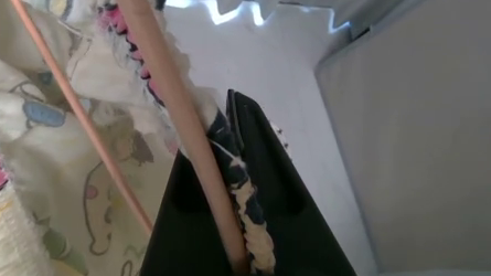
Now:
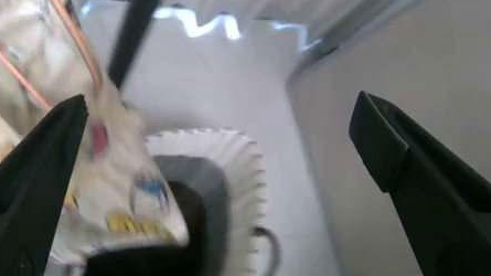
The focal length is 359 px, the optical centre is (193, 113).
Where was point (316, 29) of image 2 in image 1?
[343, 11]
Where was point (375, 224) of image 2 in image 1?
[415, 215]
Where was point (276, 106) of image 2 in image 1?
[305, 94]
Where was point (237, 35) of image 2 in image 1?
[262, 22]
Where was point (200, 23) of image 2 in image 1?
[223, 11]
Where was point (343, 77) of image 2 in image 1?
[377, 61]
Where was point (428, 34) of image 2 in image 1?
[471, 10]
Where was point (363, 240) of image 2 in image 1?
[402, 231]
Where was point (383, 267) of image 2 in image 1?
[424, 260]
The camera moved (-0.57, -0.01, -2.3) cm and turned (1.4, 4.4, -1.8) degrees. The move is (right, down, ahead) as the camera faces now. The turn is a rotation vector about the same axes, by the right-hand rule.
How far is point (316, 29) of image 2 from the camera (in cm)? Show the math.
Match in image 1: (343, 11)
Lens distortion: small
With the camera's turn undone = (343, 11) rotated by (-1.4, -4.4, 1.8) degrees = (314, 27)
Parallax in x = 314 - 316 = -2 px, too small to triangulate
Depth: about 165.5 cm
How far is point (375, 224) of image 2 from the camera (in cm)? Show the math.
Match in image 1: (415, 215)
Lens distortion: small
With the camera's turn undone = (415, 215) rotated by (-1.4, -4.4, 1.8) degrees = (377, 226)
Parallax in x = 377 - 375 = 2 px, too small to triangulate
Depth: about 116.9 cm
